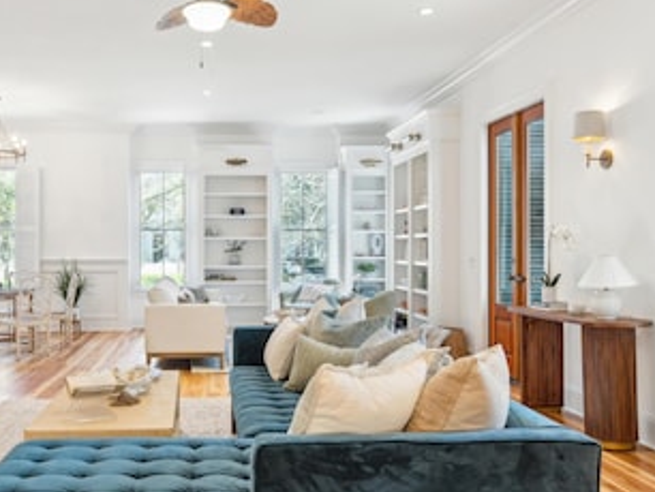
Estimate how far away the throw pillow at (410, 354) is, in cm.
244.8
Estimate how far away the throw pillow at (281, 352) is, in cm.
407.8
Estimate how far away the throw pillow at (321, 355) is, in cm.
370.9
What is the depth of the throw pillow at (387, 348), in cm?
310.0
